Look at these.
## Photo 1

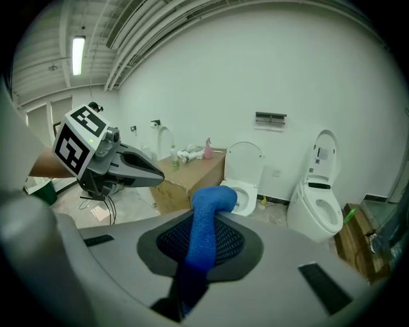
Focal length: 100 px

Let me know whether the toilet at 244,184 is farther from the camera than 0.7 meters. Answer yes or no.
yes
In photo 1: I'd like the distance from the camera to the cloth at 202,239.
roughly 0.081 meters
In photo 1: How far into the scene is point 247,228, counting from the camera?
roughly 0.063 meters
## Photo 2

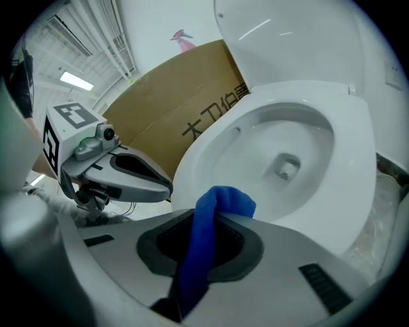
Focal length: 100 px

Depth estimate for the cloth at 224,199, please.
roughly 0.100 meters
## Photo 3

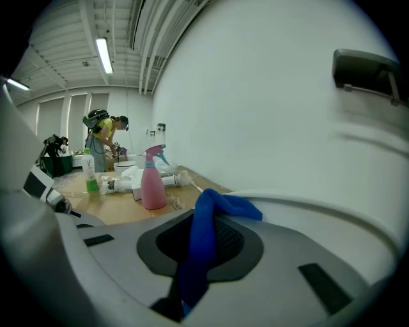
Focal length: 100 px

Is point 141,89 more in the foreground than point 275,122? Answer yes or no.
no
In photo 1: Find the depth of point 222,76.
roughly 0.898 meters
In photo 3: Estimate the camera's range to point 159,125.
roughly 1.376 meters
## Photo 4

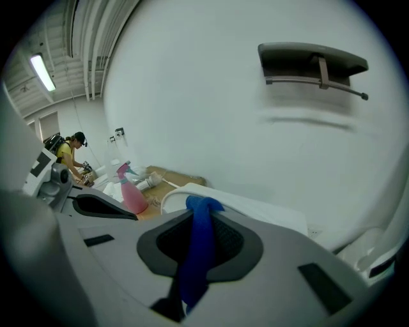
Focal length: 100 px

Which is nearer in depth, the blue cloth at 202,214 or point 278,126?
the blue cloth at 202,214
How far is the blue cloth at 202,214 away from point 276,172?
roughly 0.322 meters
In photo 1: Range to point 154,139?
roughly 1.949 meters
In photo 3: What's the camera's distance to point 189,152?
roughly 0.739 meters
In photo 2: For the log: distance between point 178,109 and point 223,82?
roughly 0.192 meters
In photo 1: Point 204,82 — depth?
roughly 1.026 meters
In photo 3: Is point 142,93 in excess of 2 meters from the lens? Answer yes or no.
yes
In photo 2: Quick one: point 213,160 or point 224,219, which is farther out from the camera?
point 213,160
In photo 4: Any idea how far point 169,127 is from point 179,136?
roughly 0.094 meters
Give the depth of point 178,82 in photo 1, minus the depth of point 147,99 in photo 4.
0.649 meters
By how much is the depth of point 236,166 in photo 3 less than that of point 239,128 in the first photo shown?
0.656 meters
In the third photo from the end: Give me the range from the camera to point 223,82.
roughly 0.284 meters
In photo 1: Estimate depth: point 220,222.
roughly 0.079 meters
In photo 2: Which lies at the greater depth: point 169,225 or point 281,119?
point 281,119
